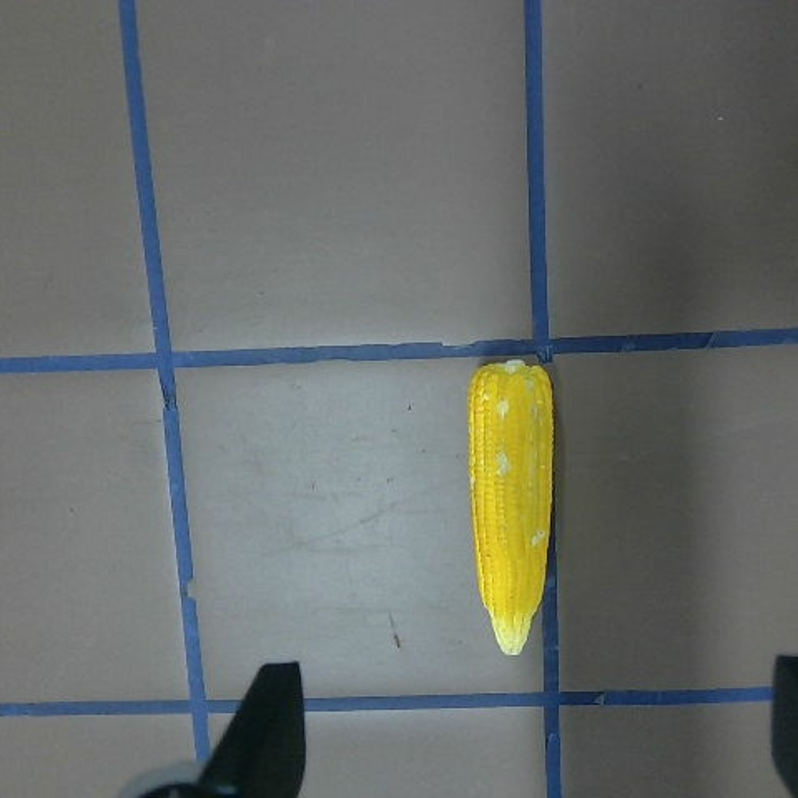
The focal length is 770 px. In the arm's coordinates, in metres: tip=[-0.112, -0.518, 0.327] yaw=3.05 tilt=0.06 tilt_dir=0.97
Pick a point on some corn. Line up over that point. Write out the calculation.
Corn: pixel (509, 403)
Going straight down, the gripper lands at: (507, 428)
Error right in the picture: about 0.002 m
Error up in the picture: about 0.014 m
Picture right, in the arm's axes = (cos(yaw), sin(yaw)) = (cos(3.05), sin(3.05)) = (-0.996, 0.091)
Picture up, in the arm's axes = (-sin(yaw), cos(yaw)) = (-0.091, -0.996)
Move = error right * picture right + error up * picture up = 0.002 * (-0.996, 0.091) + 0.014 * (-0.091, -0.996) = (-0.003, -0.014) m
Target = tip + move = (-0.112, -0.518) + (-0.003, -0.014) = (-0.115, -0.532) m
Distance to move = sqrt((-0.003)^2 + (-0.014)^2) = 0.014 m
Already lined up (within 0.02 m)? 0.014 < 0.02, so yes
